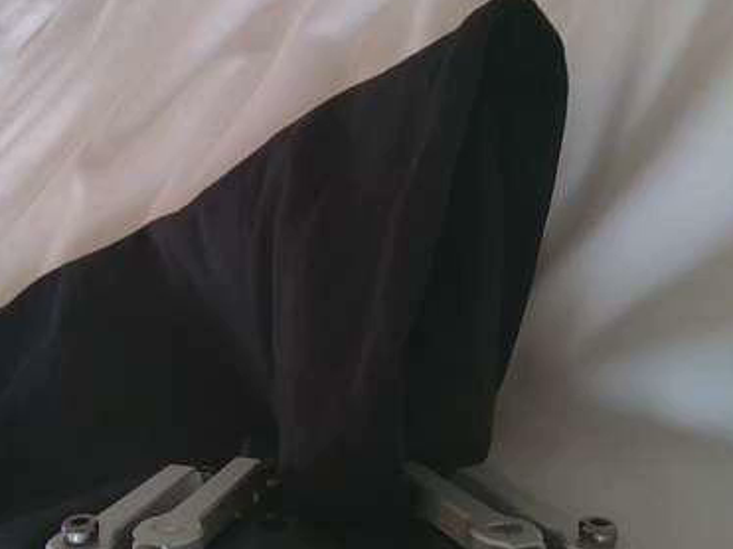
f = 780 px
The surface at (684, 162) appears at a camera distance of 179 millimetres.
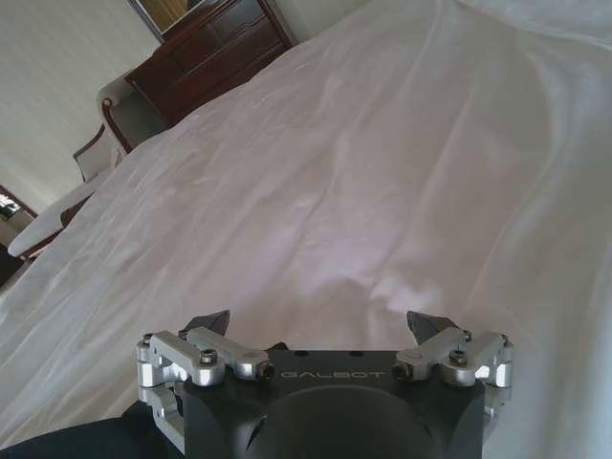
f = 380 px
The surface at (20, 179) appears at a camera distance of 3711 millimetres.
